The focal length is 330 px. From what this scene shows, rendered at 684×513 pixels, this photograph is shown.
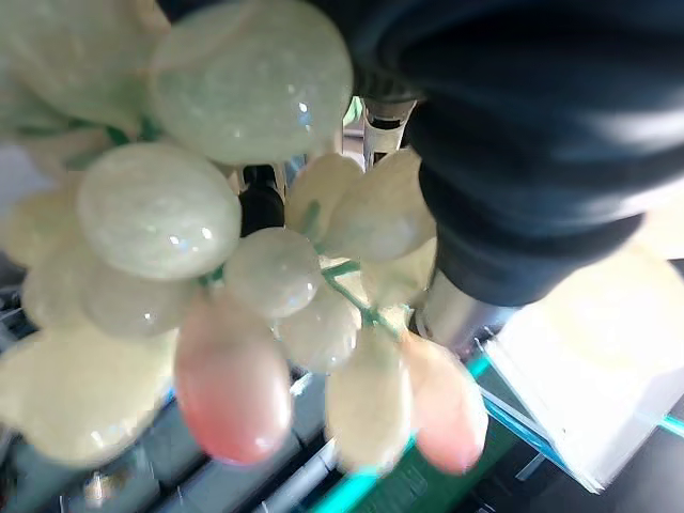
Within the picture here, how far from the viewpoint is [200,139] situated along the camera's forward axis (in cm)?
6.8

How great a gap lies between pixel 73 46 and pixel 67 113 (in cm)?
1.6

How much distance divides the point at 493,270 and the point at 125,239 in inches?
2.90

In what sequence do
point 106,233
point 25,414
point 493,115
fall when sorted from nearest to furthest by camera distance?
point 493,115
point 106,233
point 25,414

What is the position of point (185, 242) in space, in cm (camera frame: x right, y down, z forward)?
(-3.5, -0.7, 7.1)

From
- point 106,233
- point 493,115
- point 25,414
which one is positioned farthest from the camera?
point 25,414

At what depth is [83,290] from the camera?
3.13 inches

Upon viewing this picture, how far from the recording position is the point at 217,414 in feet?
0.30

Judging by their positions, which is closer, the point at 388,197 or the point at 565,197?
the point at 565,197

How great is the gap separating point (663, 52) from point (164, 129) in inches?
3.19

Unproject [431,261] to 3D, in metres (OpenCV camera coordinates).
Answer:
(0.022, -0.004, 0.092)

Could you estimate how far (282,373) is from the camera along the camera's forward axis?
0.316 ft

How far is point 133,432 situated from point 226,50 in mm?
104

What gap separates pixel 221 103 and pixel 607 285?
0.14m

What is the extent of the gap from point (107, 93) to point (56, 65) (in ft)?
0.06

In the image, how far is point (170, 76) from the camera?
6.3 centimetres

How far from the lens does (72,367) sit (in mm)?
86

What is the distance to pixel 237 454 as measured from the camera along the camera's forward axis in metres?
0.10

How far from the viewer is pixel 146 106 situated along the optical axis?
75 millimetres

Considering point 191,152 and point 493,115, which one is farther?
point 191,152

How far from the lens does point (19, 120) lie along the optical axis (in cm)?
8.6

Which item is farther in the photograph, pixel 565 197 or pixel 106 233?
pixel 106 233

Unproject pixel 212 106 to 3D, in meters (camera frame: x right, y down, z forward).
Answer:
(-0.026, -0.032, 0.063)
